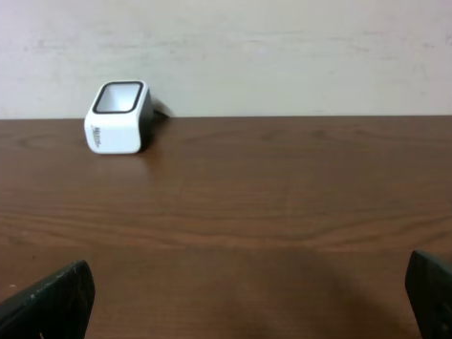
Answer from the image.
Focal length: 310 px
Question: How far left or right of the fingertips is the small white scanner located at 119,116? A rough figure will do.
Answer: It comes to 19 centimetres to the left.

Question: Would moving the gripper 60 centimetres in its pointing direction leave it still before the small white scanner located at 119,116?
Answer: No.

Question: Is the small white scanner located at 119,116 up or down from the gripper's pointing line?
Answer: Shift down.

